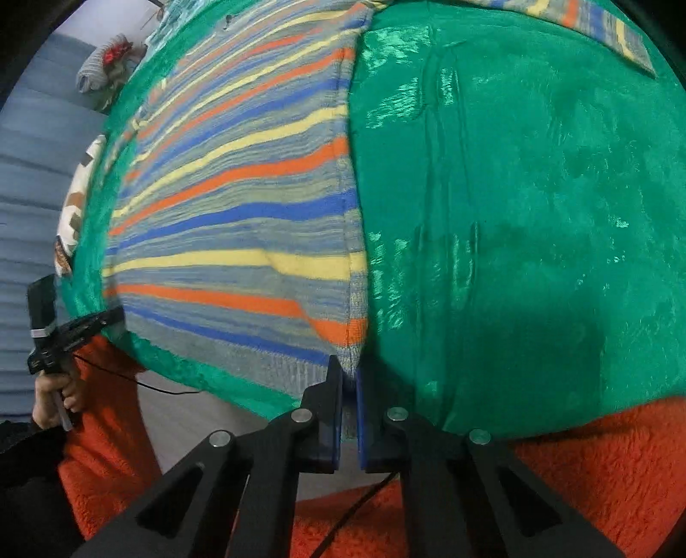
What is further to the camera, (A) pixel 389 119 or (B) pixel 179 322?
(B) pixel 179 322

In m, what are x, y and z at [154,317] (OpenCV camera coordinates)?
(-0.194, 0.024, 0.214)

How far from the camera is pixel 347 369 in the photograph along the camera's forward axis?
0.112 m

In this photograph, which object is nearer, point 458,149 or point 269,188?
point 458,149

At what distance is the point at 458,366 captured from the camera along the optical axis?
0.107m

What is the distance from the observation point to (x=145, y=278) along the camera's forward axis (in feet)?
0.704

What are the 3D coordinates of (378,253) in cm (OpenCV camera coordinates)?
(1.4, -1.7, 11.4)

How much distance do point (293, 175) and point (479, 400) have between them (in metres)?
0.146

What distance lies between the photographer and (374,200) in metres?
0.115

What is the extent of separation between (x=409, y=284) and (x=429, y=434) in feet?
0.212

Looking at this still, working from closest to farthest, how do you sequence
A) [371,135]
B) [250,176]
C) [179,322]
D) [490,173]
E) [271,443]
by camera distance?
[271,443] < [490,173] < [371,135] < [250,176] < [179,322]

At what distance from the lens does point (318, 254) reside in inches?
4.82

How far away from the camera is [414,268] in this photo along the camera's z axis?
112 millimetres

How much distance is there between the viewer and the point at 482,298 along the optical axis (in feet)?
0.330

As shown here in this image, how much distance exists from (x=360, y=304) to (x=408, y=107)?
0.339 ft

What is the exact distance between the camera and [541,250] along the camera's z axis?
0.088 meters

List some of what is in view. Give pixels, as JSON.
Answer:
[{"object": "striped sleeve", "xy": [618, 34]}, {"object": "orange fleece garment", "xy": [578, 472]}]

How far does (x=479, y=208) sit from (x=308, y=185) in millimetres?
82
